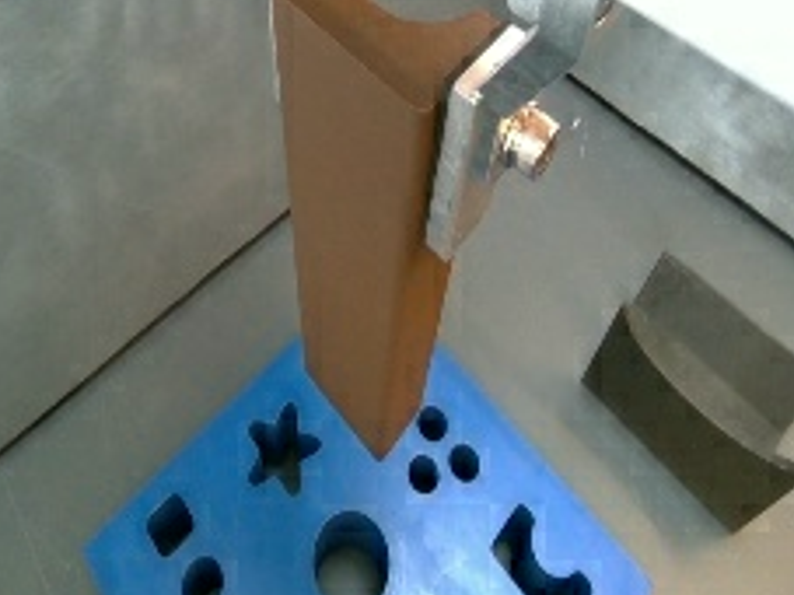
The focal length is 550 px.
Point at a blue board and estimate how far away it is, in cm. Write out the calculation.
Position in the image: (463, 551)
Opposite edges: (113, 521), (592, 521)
Span in pixels = 592 - 113 = 479 px
Physical span: about 27.5 cm
Distance from the camera = focal length * physical span / span in pixels = 550 * 27.5 / 479 = 31.6 cm
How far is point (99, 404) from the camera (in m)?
0.400
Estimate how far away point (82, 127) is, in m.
0.398
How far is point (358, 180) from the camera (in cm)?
13.8
